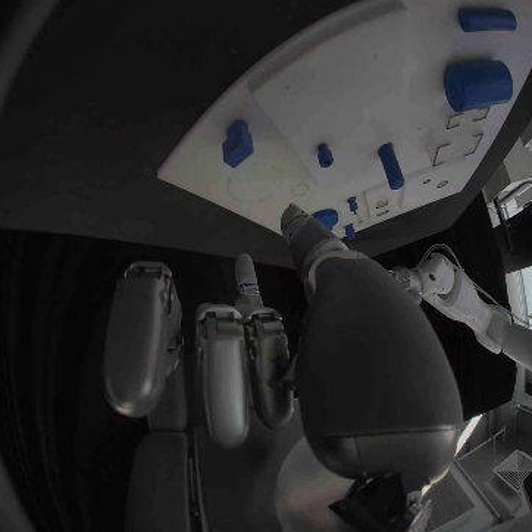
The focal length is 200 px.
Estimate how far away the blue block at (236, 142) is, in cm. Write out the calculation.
Actual size ≈ 2.8 cm
Edge pixels: (234, 123), (239, 164)
Size in pixels = √((239 - 234)² + (164 - 123)²) = 41 px
Distance from the camera = focal length · actual size / size in pixels = 200 · 2.8 / 41 = 13.7 cm
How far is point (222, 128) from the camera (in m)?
0.134
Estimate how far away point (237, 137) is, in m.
0.127
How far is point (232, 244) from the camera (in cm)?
35.6
